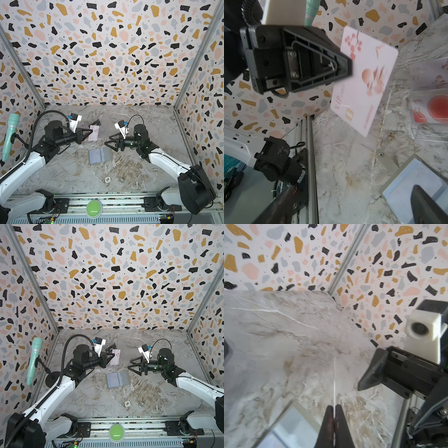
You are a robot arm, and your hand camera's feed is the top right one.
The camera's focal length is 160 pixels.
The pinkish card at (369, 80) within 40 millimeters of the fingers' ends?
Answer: no
